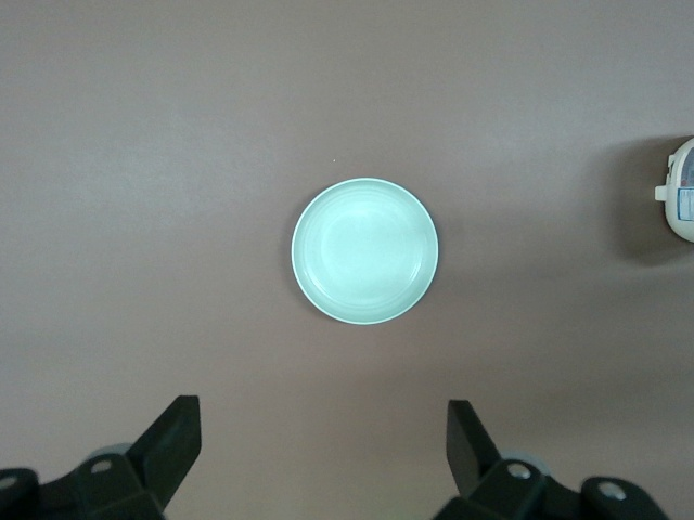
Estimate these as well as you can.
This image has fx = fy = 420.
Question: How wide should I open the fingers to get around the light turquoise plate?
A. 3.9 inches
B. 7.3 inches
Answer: B

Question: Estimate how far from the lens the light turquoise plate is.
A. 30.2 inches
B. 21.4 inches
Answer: B

